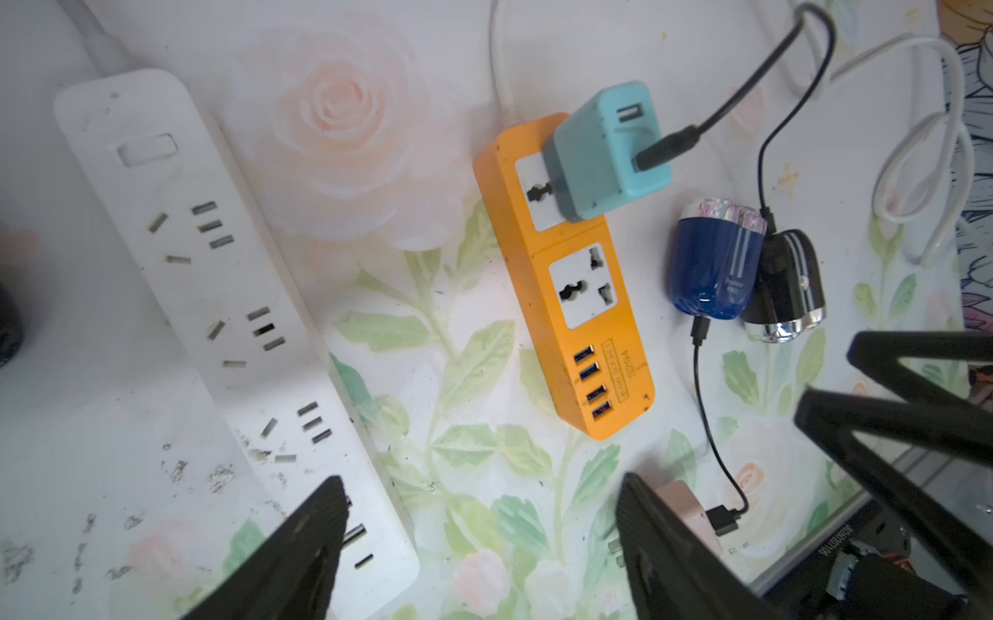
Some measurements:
Q1. After the white power strip and the teal adapter trade places, the teal adapter ends up on which side of where it started in the image, left or right?
A1. left

Q2. If the right half of the photo were blacked out, could you still see the white power strip?
A2. yes

